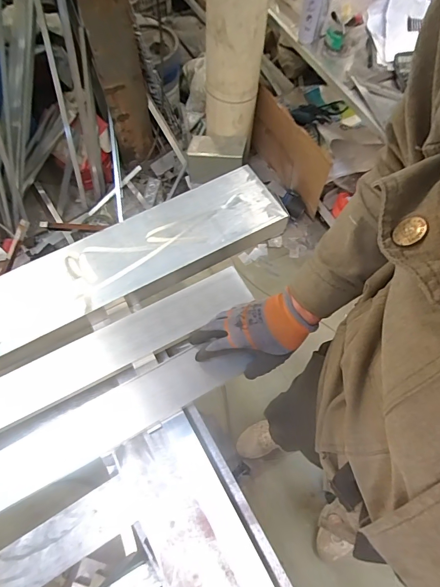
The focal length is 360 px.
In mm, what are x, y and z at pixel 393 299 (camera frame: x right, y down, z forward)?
(110, 5, 239)

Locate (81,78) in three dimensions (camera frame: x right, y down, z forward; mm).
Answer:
(-587, -883, 1554)

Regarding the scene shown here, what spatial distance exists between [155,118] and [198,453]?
1.50 metres

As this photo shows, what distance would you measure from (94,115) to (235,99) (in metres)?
0.59

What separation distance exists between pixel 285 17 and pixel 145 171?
801 millimetres

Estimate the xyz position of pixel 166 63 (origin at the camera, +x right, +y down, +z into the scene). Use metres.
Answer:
(-0.235, -0.955, 1.595)

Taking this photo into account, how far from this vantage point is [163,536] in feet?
2.03

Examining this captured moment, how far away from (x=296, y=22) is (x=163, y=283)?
3.591 ft

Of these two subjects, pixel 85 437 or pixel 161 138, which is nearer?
pixel 85 437

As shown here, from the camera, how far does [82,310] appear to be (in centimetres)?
61.7

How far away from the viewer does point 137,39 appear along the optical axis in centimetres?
139.8

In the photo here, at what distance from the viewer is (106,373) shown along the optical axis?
0.57m

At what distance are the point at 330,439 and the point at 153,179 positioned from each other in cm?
155.3

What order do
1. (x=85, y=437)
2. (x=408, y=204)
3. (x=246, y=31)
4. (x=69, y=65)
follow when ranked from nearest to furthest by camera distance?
(x=408, y=204) → (x=85, y=437) → (x=246, y=31) → (x=69, y=65)

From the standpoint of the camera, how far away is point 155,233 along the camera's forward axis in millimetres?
671

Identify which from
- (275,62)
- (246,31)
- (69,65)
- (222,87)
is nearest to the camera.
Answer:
(246,31)

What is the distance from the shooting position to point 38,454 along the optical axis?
501 mm

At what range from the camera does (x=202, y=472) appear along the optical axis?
546mm

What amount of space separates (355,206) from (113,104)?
52.96 inches

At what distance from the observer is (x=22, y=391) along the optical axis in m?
0.55

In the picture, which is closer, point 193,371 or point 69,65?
point 193,371

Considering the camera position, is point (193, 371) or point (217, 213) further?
point (217, 213)

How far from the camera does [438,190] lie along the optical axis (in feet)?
0.67
